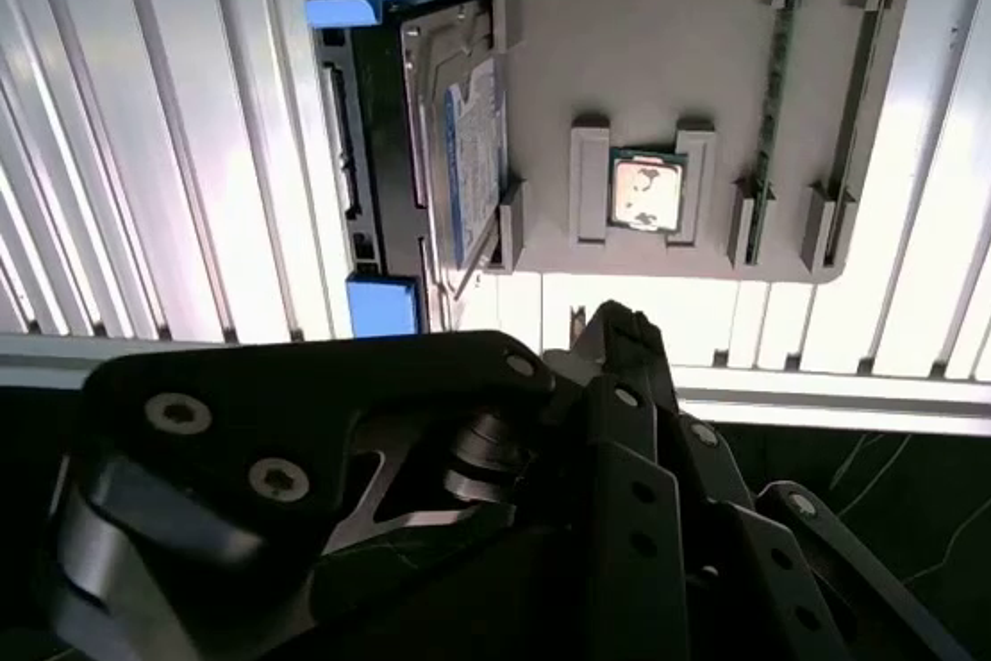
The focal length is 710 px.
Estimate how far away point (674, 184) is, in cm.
32.5
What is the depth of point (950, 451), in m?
1.423
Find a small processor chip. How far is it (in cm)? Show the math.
Pixel: (645, 177)
Edge pixels: (642, 229), (649, 154)
Size in pixels = √((649 - 642)² + (229 - 154)²) = 75 px
Physical size ≈ 3.4 cm
Distance from the camera = focal length × physical size / size in pixels = 710 × 3.4 / 75 = 32.2 cm
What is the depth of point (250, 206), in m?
0.363
